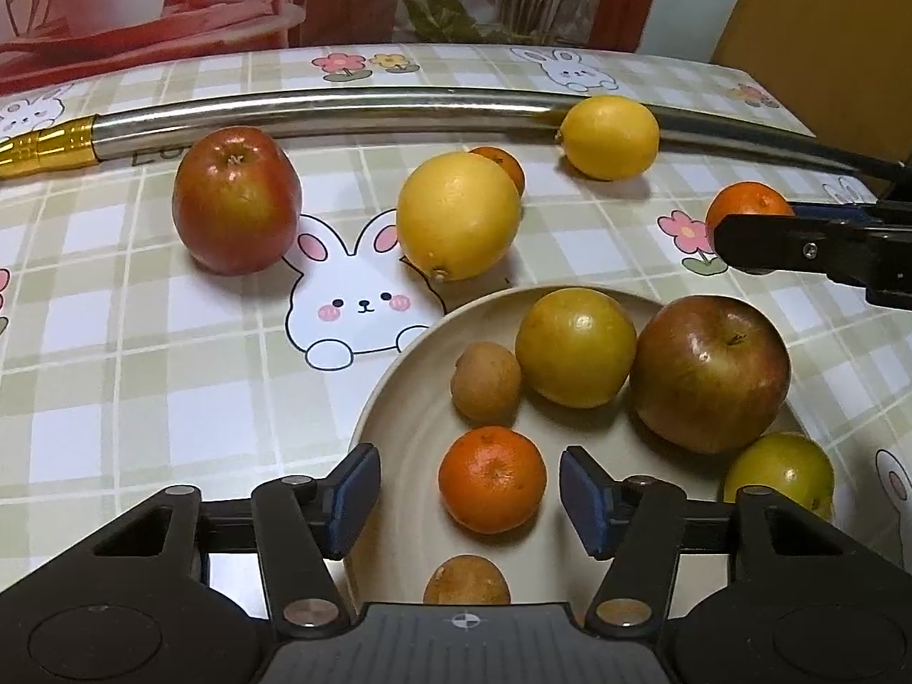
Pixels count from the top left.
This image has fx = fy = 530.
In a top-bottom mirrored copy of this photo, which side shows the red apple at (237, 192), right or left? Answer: left
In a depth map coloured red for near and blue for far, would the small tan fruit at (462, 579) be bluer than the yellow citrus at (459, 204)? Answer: no
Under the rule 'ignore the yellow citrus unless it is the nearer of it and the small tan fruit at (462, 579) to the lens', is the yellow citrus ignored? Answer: yes
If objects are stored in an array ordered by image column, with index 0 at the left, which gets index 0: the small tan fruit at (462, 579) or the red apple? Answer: the red apple
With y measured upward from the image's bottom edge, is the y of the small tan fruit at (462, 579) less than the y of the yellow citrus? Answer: yes
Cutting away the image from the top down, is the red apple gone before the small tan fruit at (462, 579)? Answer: yes
